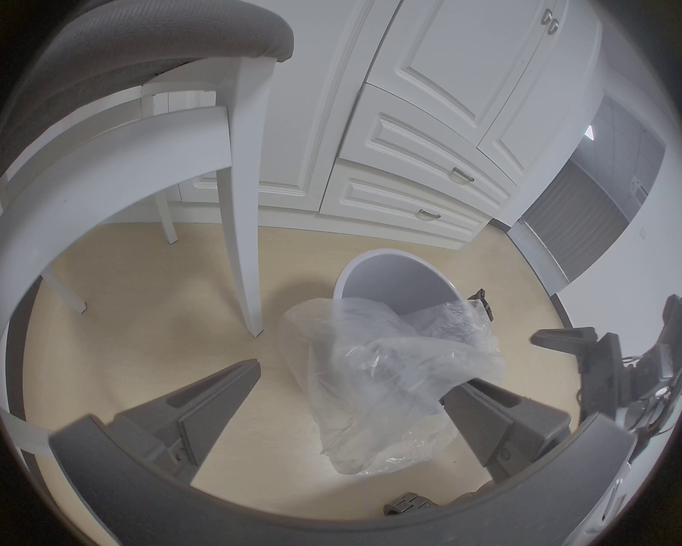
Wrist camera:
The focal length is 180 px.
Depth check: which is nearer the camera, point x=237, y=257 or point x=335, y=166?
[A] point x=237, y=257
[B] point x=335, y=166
A
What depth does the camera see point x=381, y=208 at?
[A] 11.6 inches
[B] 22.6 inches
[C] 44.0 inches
B
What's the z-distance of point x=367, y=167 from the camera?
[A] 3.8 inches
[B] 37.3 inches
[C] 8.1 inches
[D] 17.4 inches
D
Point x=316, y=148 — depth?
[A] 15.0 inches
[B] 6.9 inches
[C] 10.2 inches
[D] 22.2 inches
A
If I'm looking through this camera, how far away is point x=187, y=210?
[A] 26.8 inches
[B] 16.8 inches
B
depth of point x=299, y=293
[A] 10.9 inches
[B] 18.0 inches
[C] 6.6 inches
B
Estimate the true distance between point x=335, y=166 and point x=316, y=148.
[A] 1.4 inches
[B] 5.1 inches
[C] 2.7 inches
C
